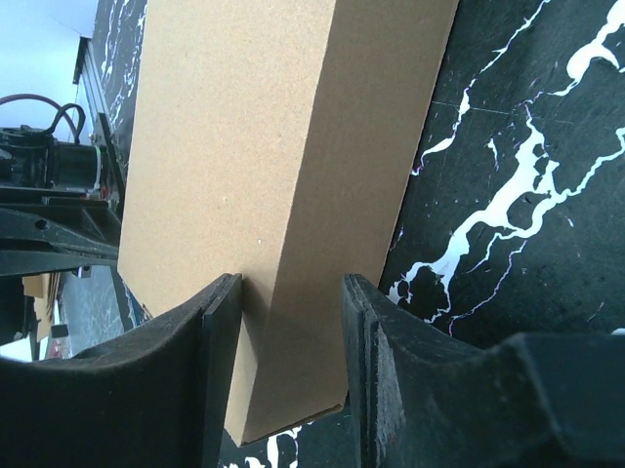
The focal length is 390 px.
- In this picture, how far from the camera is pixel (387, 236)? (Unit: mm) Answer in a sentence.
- The camera is separated from pixel (387, 236) by 163 mm.
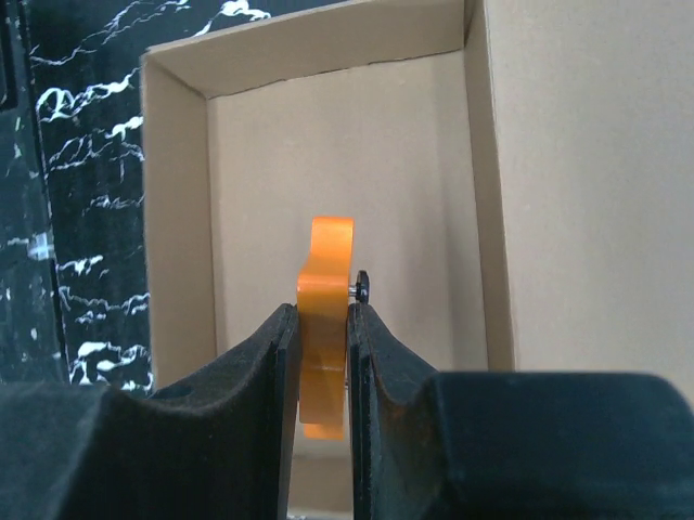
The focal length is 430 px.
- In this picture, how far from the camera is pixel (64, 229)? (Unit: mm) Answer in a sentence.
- The camera is separated from pixel (64, 229) by 331 mm.
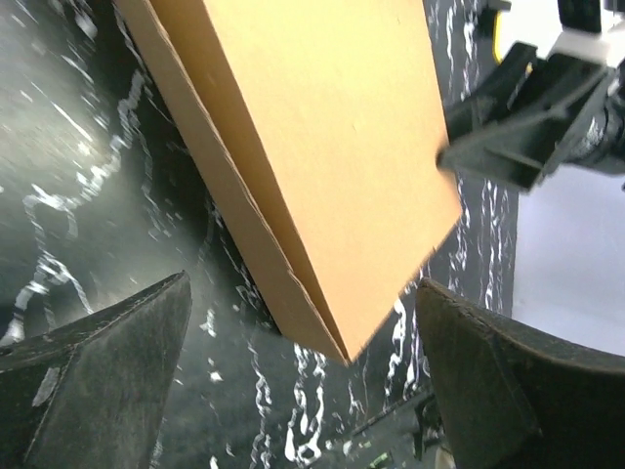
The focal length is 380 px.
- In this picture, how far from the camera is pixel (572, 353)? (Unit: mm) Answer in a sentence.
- The camera is separated from pixel (572, 353) by 76 mm.
